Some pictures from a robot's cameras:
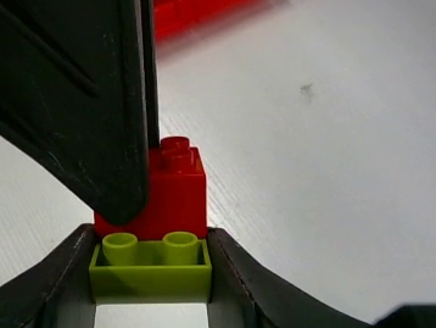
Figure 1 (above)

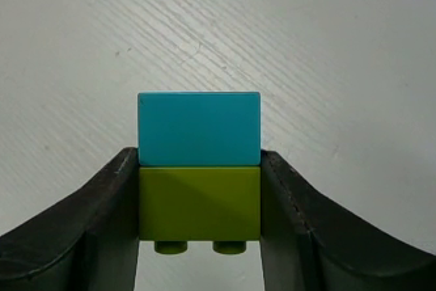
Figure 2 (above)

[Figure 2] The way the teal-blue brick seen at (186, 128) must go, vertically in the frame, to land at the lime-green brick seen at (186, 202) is down.
